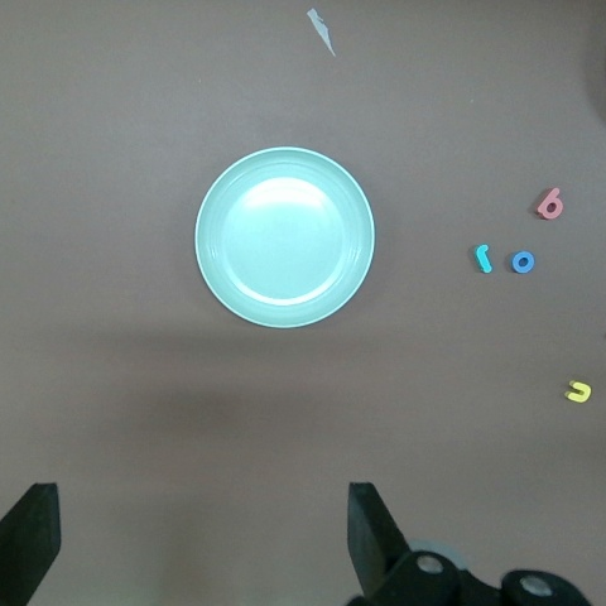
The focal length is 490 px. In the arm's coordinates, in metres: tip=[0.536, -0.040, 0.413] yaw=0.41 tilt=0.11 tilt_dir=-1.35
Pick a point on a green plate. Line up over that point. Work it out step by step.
Green plate: at (284, 224)
Spot straight below the gripper: (234, 293)
Offset right in the picture ≈ 0.057 m
Offset up in the picture ≈ 0.077 m
Picture right, in the arm's axes = (cos(yaw), sin(yaw)) = (cos(0.41), sin(0.41)) = (0.917, 0.399)
Picture up, in the arm's axes = (-sin(yaw), cos(yaw)) = (-0.399, 0.917)
Move = offset right × picture right + offset up × picture up = 0.057 × (0.917, 0.399) + 0.077 × (-0.399, 0.917) = (0.022, 0.093) m
New position = tip + move = (0.536, -0.040) + (0.022, 0.093) = (0.558, 0.053) m
Length of the move = √(0.022² + 0.093²) = 0.096 m
Lined up already (within 0.02 m)? 0.096 ≥ 0.02, so no
